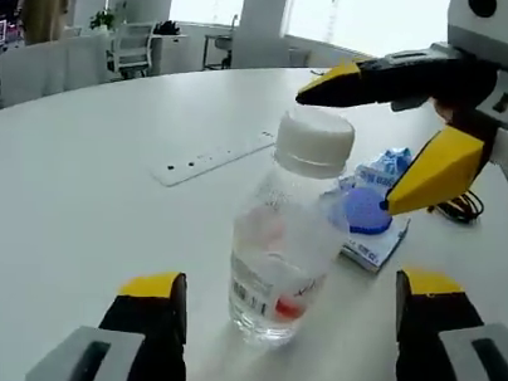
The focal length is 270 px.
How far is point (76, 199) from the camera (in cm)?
24.8
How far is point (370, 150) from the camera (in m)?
0.580
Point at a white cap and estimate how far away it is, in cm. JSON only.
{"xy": [316, 138], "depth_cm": 9.9}
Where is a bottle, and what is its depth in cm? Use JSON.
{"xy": [291, 229], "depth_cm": 11.2}
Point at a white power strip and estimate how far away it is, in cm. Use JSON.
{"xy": [171, 172], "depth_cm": 34.9}
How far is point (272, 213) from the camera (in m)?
0.113
